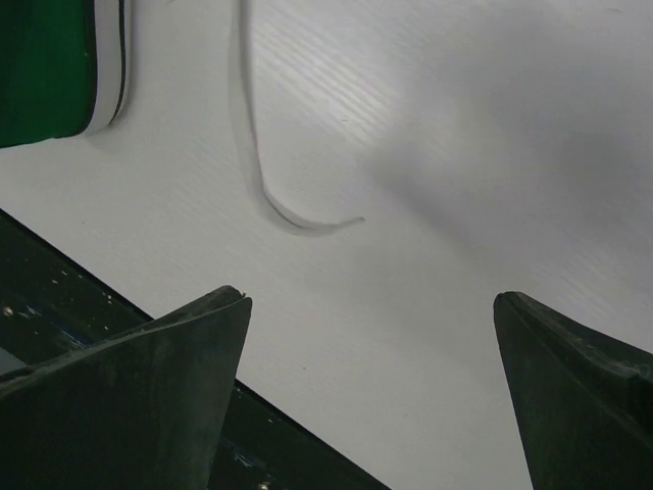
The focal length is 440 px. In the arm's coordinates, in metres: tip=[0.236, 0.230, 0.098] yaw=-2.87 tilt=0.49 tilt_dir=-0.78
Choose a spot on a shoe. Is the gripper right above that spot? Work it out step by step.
Shoe: pixel (39, 79)
Going straight down, the gripper lands at: (413, 210)
Error right in the image ≈ -0.165 m
Error up in the image ≈ 0.061 m
Image right, in the arm's axes = (cos(yaw), sin(yaw)) = (cos(-2.87), sin(-2.87)) = (-0.963, -0.268)
Image up, in the arm's axes = (-sin(yaw), cos(yaw)) = (0.268, -0.963)
Move = error right * image right + error up * image up = -0.165 * (-0.963, -0.268) + 0.061 * (0.268, -0.963) = (0.175, -0.015) m
Target = tip + move = (0.236, 0.230) + (0.175, -0.015) = (0.411, 0.215) m
Length of the move = sqrt(0.175^2 + (-0.015)^2) = 0.176 m
Lined up (within 0.02 m)? 0.176 >= 0.02, so no
